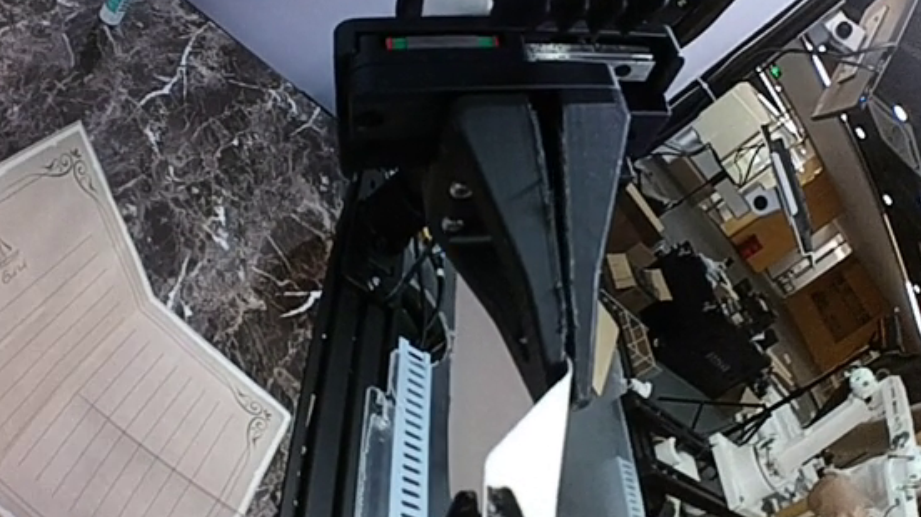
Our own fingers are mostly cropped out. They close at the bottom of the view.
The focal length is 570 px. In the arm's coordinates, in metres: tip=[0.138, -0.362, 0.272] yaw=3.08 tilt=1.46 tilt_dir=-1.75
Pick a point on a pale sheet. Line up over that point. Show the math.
Pale sheet: pixel (109, 434)
Spot straight below the gripper: (485, 510)
Offset right in the image ≈ -0.036 m
Offset up in the image ≈ 0.101 m
Image right, in the arm's axes = (cos(yaw), sin(yaw)) = (cos(3.08), sin(3.08)) = (-0.998, 0.062)
Image up, in the arm's axes = (-sin(yaw), cos(yaw)) = (-0.062, -0.998)
Move = offset right · image right + offset up · image up = -0.036 · (-0.998, 0.062) + 0.101 · (-0.062, -0.998) = (0.030, -0.103) m
Goal = tip + move = (0.138, -0.362) + (0.030, -0.103) = (0.168, -0.465) m
Distance to move = √(0.030² + (-0.103)²) = 0.107 m
Lined up before the move (within 0.02 m)? 0.107 ≥ 0.02, so no
